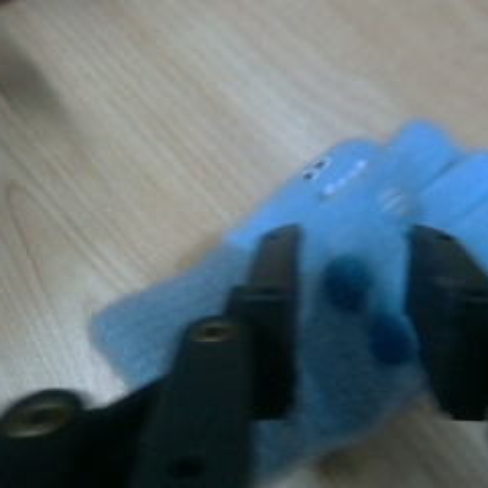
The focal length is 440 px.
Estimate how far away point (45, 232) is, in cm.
15.5
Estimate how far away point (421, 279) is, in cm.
8.9
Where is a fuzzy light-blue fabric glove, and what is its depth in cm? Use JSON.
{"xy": [369, 190], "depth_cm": 13.2}
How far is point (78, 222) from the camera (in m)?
0.16
